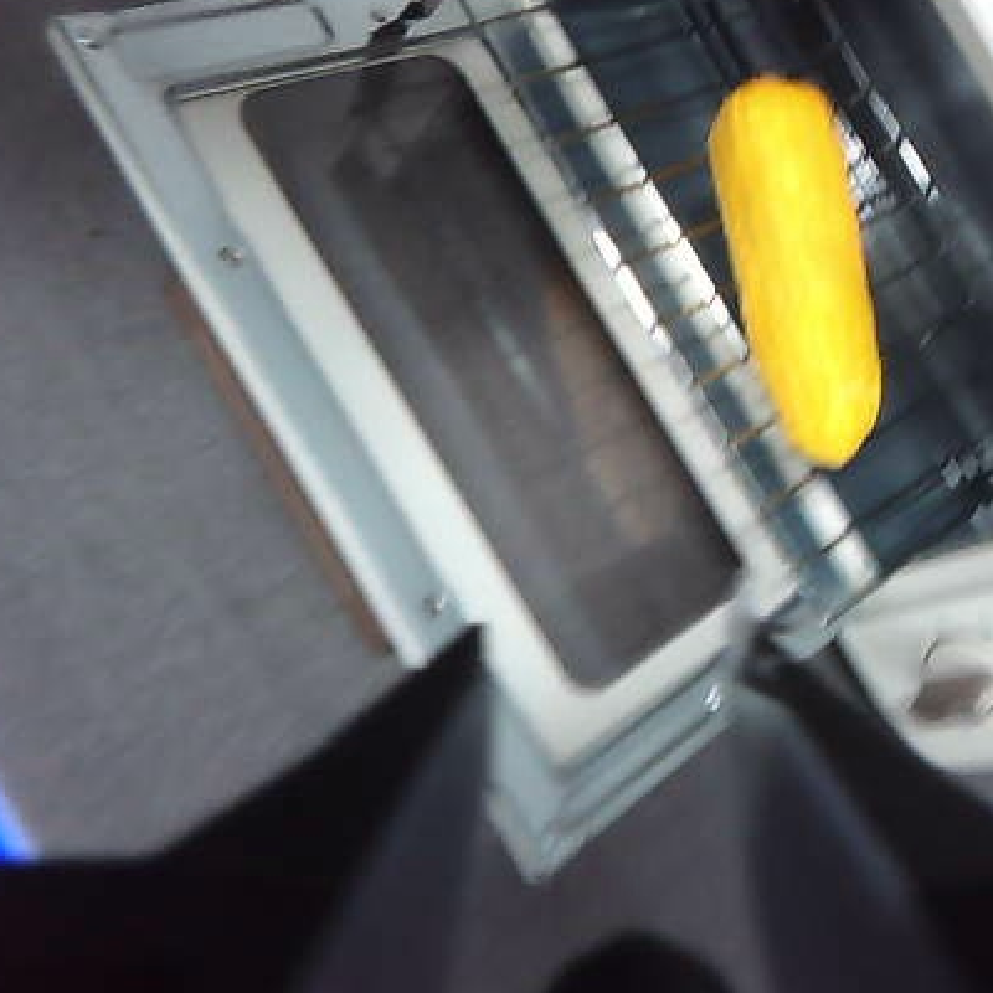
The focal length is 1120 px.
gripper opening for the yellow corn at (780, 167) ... 1.6 inches
